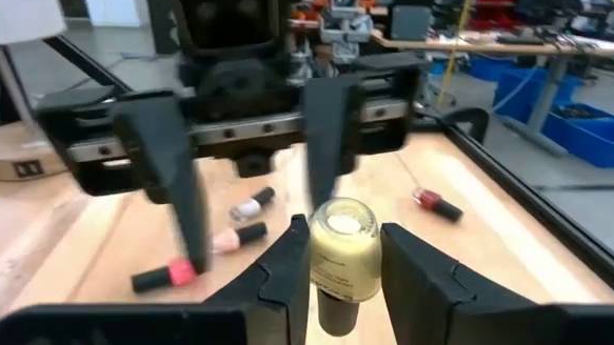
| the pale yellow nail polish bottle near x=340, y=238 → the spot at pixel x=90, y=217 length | 0.4 m |
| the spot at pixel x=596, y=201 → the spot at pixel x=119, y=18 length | 5.3 m |
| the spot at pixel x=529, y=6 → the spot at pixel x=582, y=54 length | 1.6 m |
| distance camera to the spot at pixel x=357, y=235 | 0.1 m |
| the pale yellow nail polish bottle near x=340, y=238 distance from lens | 0.1 m |
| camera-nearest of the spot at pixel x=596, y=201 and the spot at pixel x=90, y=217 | the spot at pixel x=90, y=217 |
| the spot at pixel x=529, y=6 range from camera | 3.5 m |
